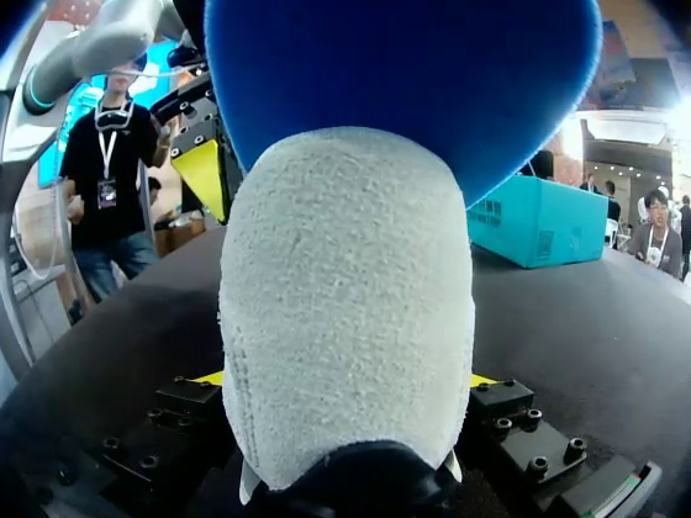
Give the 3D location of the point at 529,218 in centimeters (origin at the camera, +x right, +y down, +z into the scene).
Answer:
(27.8, -6.5, 31.8)

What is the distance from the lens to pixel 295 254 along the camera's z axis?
47 millimetres

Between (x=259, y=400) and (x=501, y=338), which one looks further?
(x=501, y=338)

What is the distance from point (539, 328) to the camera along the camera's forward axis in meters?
0.18

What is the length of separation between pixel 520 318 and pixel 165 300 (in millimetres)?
397

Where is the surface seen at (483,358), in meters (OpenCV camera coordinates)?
(0.102, 0.072, 0.162)

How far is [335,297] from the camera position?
0.04 m

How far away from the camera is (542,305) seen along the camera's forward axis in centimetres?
22.5

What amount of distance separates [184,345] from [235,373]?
0.593 feet

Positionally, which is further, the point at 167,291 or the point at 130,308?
the point at 167,291

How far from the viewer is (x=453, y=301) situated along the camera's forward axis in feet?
0.17

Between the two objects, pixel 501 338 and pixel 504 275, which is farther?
pixel 504 275

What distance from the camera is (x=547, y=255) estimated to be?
0.33m

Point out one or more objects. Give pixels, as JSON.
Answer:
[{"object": "insole", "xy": [390, 68]}]

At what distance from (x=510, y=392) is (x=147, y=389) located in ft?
0.69

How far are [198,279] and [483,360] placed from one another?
14.27 inches

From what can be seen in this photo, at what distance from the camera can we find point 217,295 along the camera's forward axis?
0.28 metres

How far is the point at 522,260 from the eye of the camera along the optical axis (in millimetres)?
340
